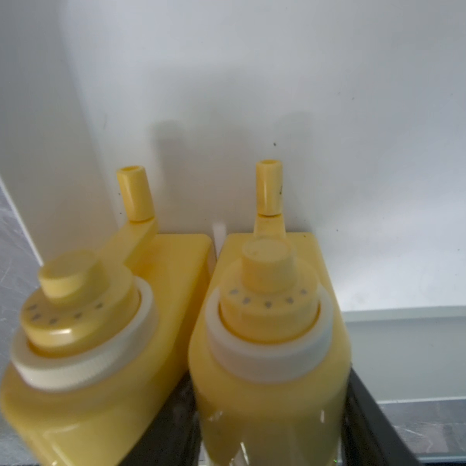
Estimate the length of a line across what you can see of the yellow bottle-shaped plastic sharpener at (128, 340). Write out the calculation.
True span ≈ 4.6 cm
Edge pixels: (38, 279), (181, 376)
Span in the image = √((181 − 38)² + (376 − 279)²) = 173 px
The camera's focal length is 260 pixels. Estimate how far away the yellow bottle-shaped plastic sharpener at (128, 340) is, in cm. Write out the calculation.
Depth = focal length × true span ÷ span in the image = 260 × 4.6 ÷ 173 = 6.9 cm
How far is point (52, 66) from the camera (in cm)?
9.5
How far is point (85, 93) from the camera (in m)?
0.107
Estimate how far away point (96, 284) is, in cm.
6.9
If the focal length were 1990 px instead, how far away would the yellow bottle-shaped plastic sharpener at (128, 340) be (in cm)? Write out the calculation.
Depth = focal length × true span ÷ span in the image = 1990 × 4.6 ÷ 173 = 52.9 cm
